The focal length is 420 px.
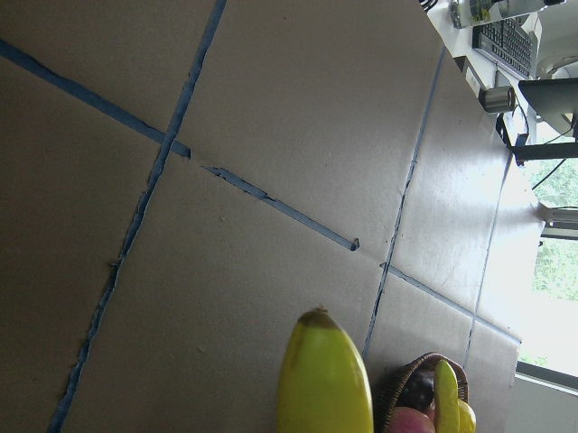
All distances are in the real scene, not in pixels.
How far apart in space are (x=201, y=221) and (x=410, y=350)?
0.475 metres

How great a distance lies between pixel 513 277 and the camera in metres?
1.087

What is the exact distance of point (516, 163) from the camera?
1048 millimetres

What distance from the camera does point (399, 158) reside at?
0.635 metres

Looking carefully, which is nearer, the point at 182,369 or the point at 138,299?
the point at 138,299

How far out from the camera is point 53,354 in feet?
0.999

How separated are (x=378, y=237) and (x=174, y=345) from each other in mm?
339

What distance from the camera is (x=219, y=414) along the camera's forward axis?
0.418m

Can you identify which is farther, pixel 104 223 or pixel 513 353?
pixel 513 353

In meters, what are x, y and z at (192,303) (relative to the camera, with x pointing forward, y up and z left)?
(0.388, -0.078, 0.089)

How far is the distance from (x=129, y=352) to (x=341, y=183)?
0.316 metres

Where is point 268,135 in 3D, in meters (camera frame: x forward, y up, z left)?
(0.441, 0.087, 0.022)

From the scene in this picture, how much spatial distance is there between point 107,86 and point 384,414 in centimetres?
53.9

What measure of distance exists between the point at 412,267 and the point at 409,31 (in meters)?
0.367

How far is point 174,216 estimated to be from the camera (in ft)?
1.208

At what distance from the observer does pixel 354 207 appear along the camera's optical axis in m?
0.560

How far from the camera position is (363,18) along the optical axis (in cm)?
54.6

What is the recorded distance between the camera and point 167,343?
37.2 cm

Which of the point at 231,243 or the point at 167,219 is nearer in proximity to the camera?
the point at 167,219

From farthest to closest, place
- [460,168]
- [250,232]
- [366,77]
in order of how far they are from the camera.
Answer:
1. [460,168]
2. [366,77]
3. [250,232]

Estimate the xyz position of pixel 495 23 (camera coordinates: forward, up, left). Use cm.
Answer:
(111.4, 52.0, -54.8)

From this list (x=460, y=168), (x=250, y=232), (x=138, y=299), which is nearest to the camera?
(x=138, y=299)

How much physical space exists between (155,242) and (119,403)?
0.442 feet
